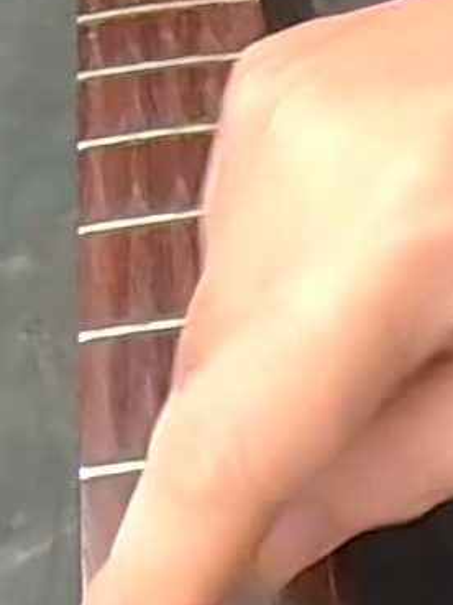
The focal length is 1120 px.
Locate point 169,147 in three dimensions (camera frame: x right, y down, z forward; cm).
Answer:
(-1.5, -4.2, 30.2)

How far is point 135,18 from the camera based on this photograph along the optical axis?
0.347 meters

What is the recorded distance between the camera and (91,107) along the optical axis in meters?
0.318

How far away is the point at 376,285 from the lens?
0.518 ft

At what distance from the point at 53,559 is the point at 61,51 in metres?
0.203

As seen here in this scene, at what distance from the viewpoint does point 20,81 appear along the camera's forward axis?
1.303 ft

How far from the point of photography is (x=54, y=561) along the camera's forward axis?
27.3 cm

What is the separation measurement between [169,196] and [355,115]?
124 millimetres

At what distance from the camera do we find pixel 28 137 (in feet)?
1.243

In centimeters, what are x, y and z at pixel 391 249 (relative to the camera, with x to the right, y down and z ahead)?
(2.3, -0.8, 15.8)

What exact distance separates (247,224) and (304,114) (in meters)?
0.020

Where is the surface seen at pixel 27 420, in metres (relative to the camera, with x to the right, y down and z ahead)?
(-0.054, 0.032, 0.301)

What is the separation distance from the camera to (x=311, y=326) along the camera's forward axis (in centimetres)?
15.8

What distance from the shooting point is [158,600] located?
0.547 feet

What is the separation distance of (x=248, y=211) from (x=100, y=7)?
0.642ft

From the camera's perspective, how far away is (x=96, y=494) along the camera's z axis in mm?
231
